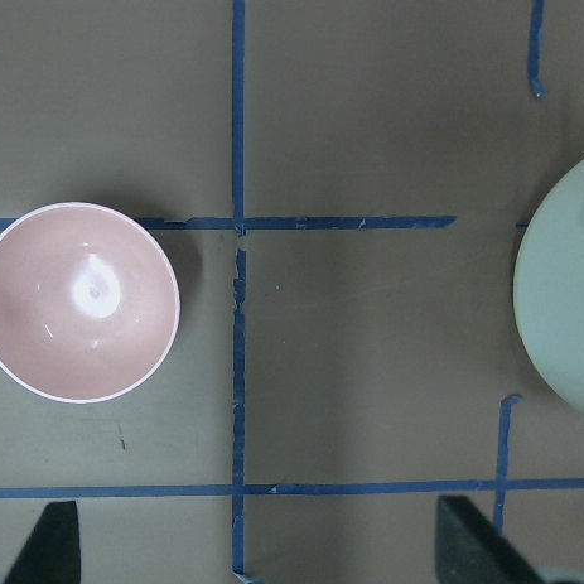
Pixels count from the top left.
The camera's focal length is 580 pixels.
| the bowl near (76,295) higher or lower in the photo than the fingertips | higher |
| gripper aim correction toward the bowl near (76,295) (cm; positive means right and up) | (-12.3, +3.0) |
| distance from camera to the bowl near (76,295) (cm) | 49.1 |
